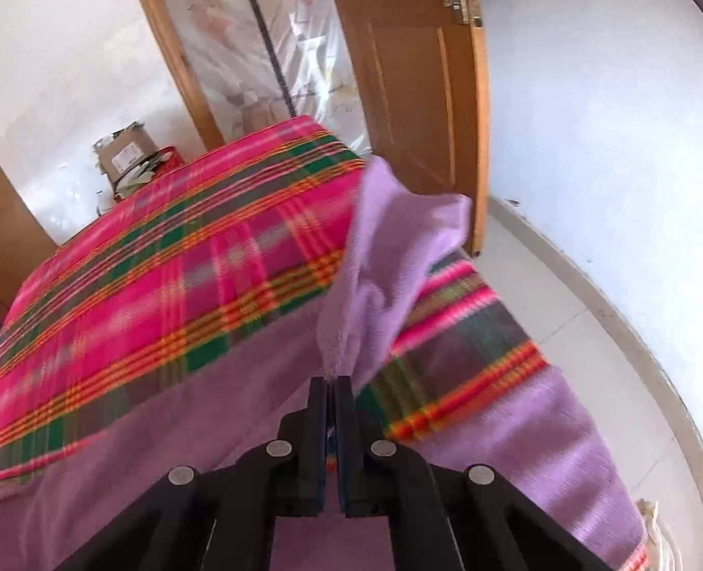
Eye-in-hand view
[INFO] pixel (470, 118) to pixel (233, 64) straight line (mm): 1171
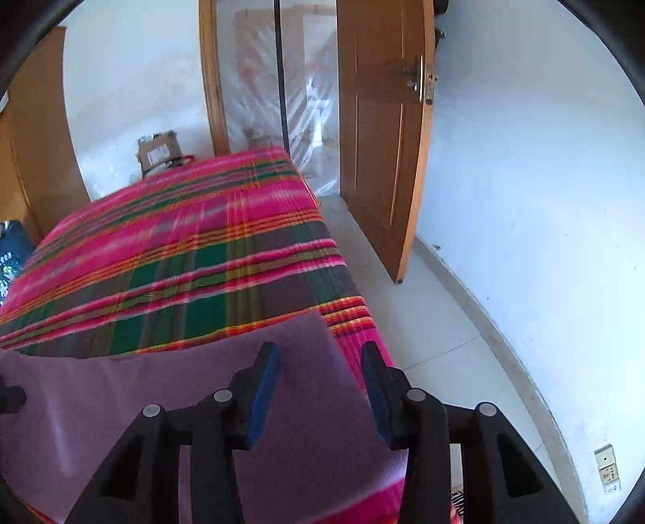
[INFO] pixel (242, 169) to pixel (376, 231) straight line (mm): 982
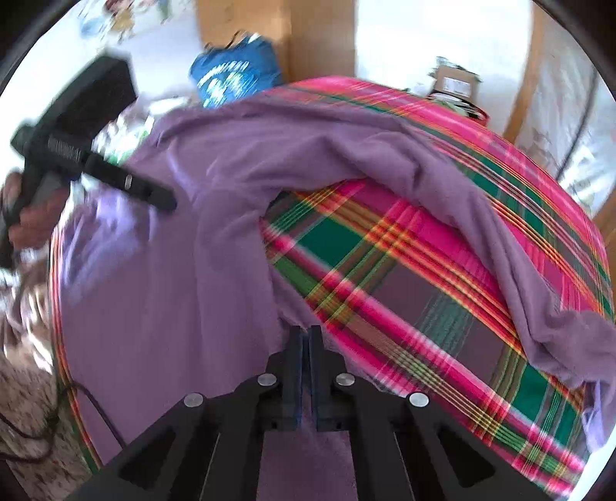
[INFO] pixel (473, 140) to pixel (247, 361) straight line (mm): 427
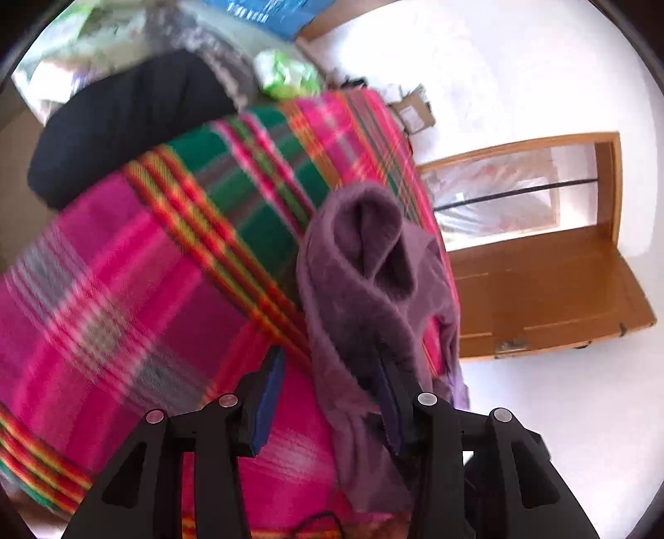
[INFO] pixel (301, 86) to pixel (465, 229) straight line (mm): 1798
